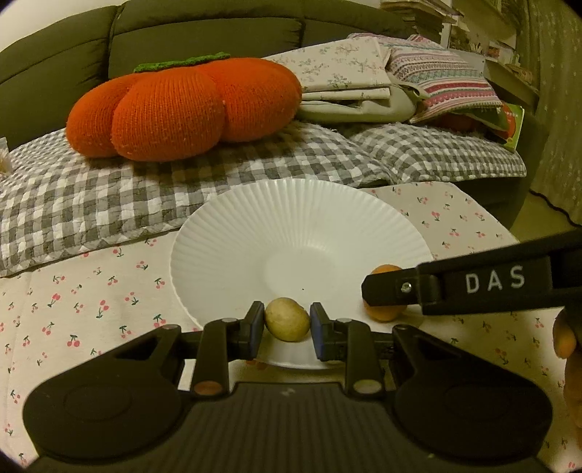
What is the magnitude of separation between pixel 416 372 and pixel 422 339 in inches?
0.97

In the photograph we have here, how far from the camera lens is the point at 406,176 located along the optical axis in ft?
1.234

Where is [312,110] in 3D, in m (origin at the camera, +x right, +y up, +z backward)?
(0.047, 0.255, -0.468)

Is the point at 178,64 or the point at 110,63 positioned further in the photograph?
the point at 110,63

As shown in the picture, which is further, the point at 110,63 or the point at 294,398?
the point at 110,63

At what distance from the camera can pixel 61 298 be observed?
0.194 metres

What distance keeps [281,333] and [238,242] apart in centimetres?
12.1

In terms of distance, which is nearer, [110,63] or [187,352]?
[187,352]

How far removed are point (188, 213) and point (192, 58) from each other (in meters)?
0.231

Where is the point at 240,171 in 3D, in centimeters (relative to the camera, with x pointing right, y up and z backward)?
(-5.5, 8.5, -30.5)

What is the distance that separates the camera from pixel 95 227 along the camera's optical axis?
0.237 m

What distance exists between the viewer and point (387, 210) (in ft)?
0.849

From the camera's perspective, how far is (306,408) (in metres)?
0.053

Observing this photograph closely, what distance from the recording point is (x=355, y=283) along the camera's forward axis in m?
0.224

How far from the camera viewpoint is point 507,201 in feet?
1.958

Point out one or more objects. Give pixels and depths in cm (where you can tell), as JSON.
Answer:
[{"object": "dark sofa", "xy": [73, 43]}, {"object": "big orange knitted pumpkin cushion", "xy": [181, 106], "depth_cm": 23.4}, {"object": "grey checked quilt", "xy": [91, 196], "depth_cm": 24.2}, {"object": "white ribbed plate", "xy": [254, 226], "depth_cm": 26.1}, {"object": "cherry-print cloth", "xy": [73, 291], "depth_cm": 20.2}, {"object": "small yellow-green fruit", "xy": [287, 321], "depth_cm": 13.9}]

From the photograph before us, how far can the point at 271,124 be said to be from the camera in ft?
1.002

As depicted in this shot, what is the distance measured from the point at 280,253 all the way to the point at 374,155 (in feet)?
0.996
